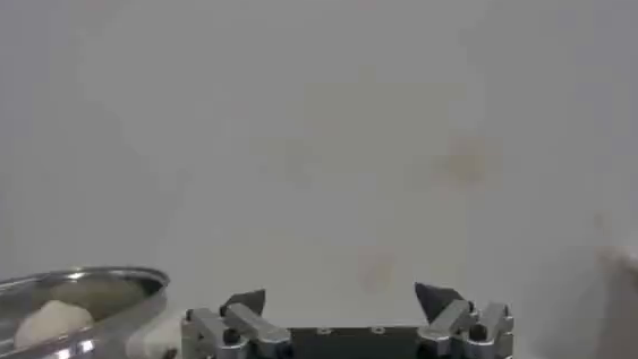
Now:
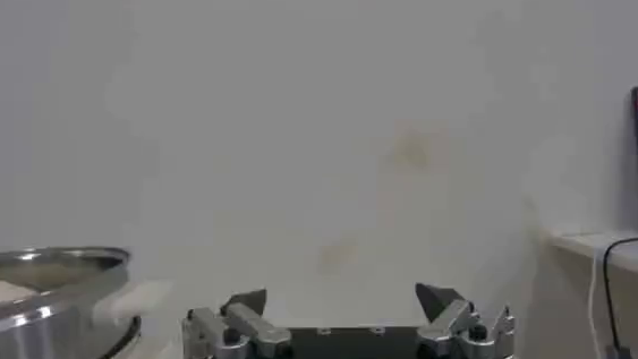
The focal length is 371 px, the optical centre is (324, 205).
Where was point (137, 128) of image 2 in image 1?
[185, 145]
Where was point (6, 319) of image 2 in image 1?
[50, 355]
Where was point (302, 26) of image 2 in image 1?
[346, 37]
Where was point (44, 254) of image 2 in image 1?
[92, 273]
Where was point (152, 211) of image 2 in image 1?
[199, 226]
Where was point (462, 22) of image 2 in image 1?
[521, 22]
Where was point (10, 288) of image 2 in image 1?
[62, 309]
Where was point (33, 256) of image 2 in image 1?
[82, 275]
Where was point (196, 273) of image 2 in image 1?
[241, 288]
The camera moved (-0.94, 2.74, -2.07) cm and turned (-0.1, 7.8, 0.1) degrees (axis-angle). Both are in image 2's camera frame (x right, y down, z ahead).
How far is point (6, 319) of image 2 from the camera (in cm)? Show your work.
Same point in image 1: (50, 355)
Lens distortion: small
Without the rotation = (50, 355) rotated by (0.1, -7.8, -0.1) degrees = (-37, 373)
Disparity in y = 373 - 319 = 54 px
Pixels from centre = 373 - 205 = 168 px
Depth = (focal length · move down - pixels from centre · move ahead) / disparity = (371 · 2.74 - 168 · (-2.07)) / 54 = (1016.54 - (-347.76)) / 54 = 1364.3 / 54 = 25.3 cm
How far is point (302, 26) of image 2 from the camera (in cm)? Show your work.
Same point in image 1: (346, 37)
Lens distortion: small
Without the rotation = (346, 37) rotated by (0.1, -7.8, -0.1) degrees = (295, 36)
Disparity in y = 36 - 26 = 10 px
Pixels from centre = 36 - 205 = -169 px
Depth = (focal length · move down - pixels from centre · move ahead) / disparity = (371 · 2.74 - (-169) · (-2.07)) / 10 = (1016.54 - 349.83) / 10 = 666.71 / 10 = 66.7 cm
